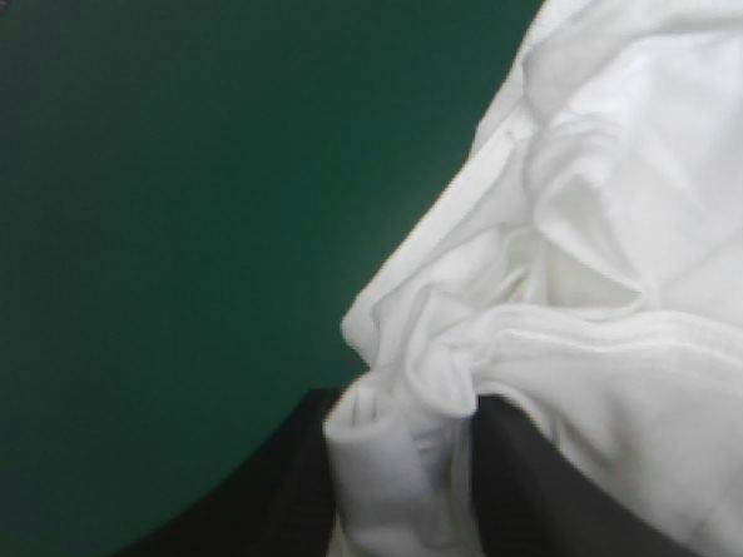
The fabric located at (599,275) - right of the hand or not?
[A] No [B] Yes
[B] Yes
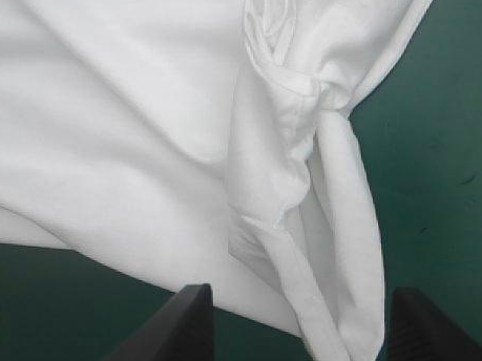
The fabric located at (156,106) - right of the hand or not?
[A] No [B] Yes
[A] No
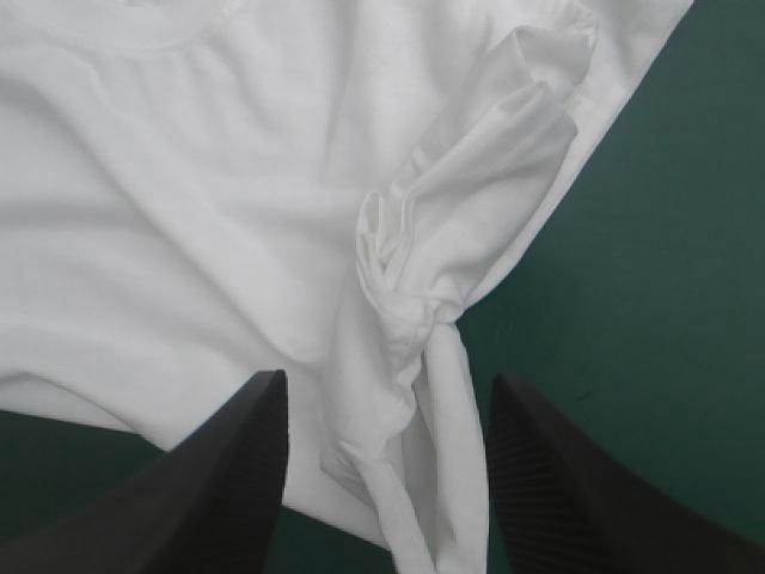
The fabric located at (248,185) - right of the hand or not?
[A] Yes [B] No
[B] No
